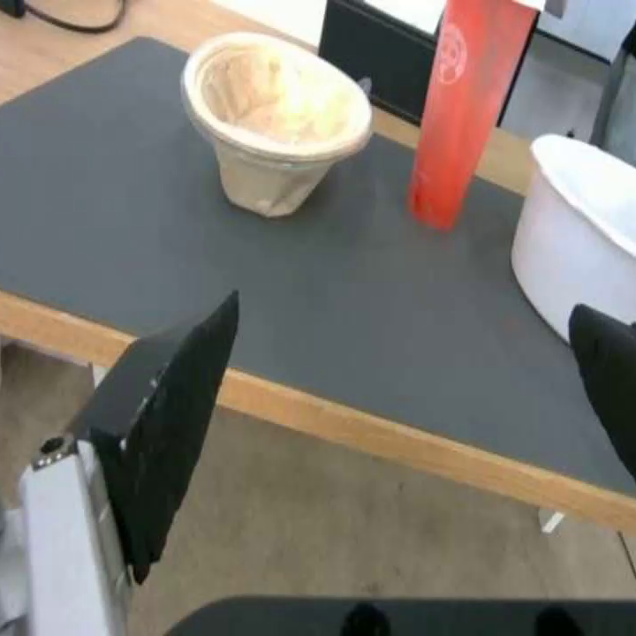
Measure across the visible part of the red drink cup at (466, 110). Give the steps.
Real size ≈ 6.6 cm
Endpoints: (426, 97), (496, 121)
Size in pixels = √((496 - 426)² + (121 - 97)²) = 74 px
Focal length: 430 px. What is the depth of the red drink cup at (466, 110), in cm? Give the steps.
Depth = focal length × real size / size in pixels = 430 × 6.6 / 74 = 38.4 cm
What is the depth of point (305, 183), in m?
0.339
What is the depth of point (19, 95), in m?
0.359
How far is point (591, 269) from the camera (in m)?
0.347
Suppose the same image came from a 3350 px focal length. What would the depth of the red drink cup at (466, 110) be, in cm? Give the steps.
Depth = focal length × real size / size in pixels = 3350 × 6.6 / 74 = 298.8 cm
